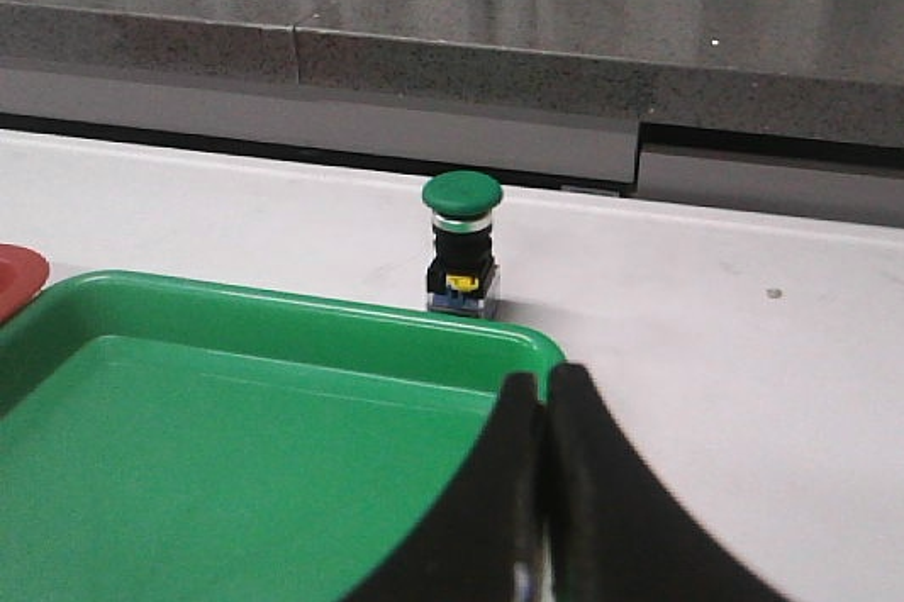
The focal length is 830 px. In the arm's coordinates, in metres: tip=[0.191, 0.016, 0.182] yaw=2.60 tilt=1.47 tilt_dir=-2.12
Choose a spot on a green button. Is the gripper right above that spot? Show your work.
Green button: pixel (462, 194)
Spot straight below the gripper: below the picture
Error right in the picture ≈ -0.035 m
Error up in the picture ≈ 0.261 m
Picture right, in the arm's axes = (cos(yaw), sin(yaw)) = (cos(2.60), sin(2.60)) = (-0.857, 0.516)
Picture up, in the arm's axes = (-sin(yaw), cos(yaw)) = (-0.516, -0.857)
Move = error right × picture right + error up × picture up = -0.035 × (-0.857, 0.516) + 0.261 × (-0.516, -0.857) = (-0.105, -0.242) m
Goal = tip + move = (0.191, 0.016) + (-0.105, -0.242) = (0.086, -0.226) m
Length of the move = √((-0.105)² + (-0.242)²) = 0.264 m
Lined up (within 0.02 m)? 0.264 ≥ 0.02, so no
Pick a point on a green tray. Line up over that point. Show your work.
Green tray: pixel (221, 451)
Spot straight below the gripper: below the picture
Error right in the picture ≈ -0.127 m
Error up in the picture ≈ 0.174 m
Picture right, in the arm's axes = (cos(yaw), sin(yaw)) = (cos(2.60), sin(2.60)) = (-0.857, 0.516)
Picture up, in the arm's axes = (-sin(yaw), cos(yaw)) = (-0.516, -0.857)
Move = error right × picture right + error up × picture up = -0.127 × (-0.857, 0.516) + 0.174 × (-0.516, -0.857) = (0.019, -0.215) m
Goal = tip + move = (0.191, 0.016) + (0.019, -0.215) = (0.210, -0.199) m
Length of the move = √(0.019² + (-0.215)²) = 0.216 m
Lined up already (within 0.02 m)? 0.216 ≥ 0.02, so no
